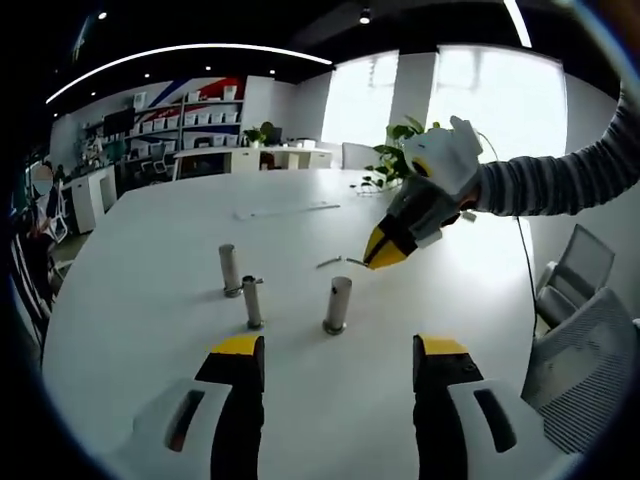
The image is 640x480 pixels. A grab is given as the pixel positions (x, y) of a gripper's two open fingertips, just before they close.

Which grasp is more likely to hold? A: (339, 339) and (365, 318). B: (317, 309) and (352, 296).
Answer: B

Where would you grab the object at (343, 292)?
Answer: [[318, 301], [358, 309]]

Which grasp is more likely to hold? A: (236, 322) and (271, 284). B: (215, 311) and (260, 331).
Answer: A

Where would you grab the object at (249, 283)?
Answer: [[237, 292], [270, 314]]

